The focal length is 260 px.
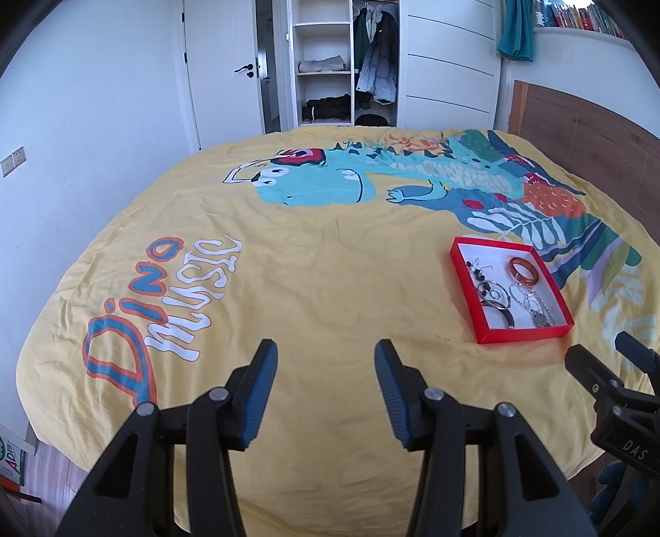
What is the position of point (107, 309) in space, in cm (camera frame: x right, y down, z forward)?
(-43.0, 7.3, 35.0)

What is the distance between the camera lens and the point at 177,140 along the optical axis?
182.9cm

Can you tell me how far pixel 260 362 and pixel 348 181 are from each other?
66.7cm

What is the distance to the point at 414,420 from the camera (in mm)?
66

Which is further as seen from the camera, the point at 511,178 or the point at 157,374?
the point at 511,178

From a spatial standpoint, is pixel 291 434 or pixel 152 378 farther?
pixel 152 378

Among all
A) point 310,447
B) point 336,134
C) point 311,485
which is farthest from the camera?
point 336,134

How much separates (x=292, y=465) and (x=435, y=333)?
24.8cm

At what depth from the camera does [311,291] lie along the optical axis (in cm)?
40.0

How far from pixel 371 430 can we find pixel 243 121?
6.960 feet

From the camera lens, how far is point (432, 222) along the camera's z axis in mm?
528

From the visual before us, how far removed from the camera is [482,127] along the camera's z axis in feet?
4.539

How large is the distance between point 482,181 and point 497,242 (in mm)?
417

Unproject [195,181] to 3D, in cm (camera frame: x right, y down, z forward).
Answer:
(-46.5, -30.9, 77.1)

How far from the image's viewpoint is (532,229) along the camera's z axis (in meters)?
0.515

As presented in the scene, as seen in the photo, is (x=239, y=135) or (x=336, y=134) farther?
(x=239, y=135)

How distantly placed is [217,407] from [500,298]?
45.3cm

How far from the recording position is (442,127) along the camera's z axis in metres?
1.423

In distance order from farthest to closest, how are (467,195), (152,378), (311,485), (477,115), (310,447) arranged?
(477,115) → (467,195) → (152,378) → (310,447) → (311,485)

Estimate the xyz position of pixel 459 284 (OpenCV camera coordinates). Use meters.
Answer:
(0.219, 0.026, 0.395)

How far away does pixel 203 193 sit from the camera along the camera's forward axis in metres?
0.676

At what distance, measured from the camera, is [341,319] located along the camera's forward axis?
0.356 meters

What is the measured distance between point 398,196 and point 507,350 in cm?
44.5
